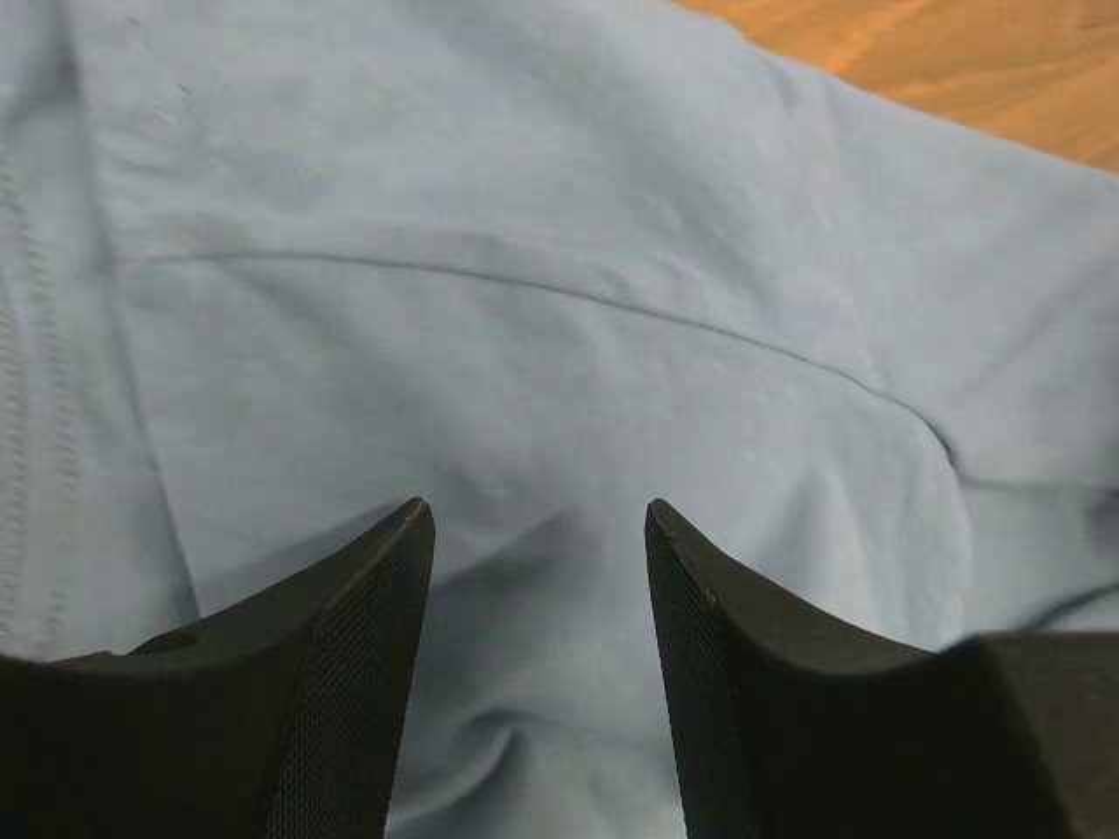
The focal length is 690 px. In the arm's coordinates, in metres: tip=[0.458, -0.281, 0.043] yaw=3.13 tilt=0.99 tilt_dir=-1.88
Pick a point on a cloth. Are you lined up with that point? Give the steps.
Cloth: pixel (525, 261)
Going straight down, the gripper lands at: (510, 509)
Error right in the image ≈ 0.002 m
Error up in the image ≈ 0.058 m
Image right, in the arm's axes = (cos(yaw), sin(yaw)) = (cos(3.13), sin(3.13)) = (-1.000, 0.012)
Image up, in the arm's axes = (-sin(yaw), cos(yaw)) = (-0.012, -1.000)
Move = error right * image right + error up * image up = 0.002 * (-1.000, 0.012) + 0.058 * (-0.012, -1.000) = (-0.003, -0.058) m
New position = tip + move = (0.458, -0.281) + (-0.003, -0.058) = (0.455, -0.339) m
Distance to move = sqrt((-0.003)^2 + (-0.058)^2) = 0.058 m
Lined up (within 0.02 m)? 0.058 >= 0.02, so no
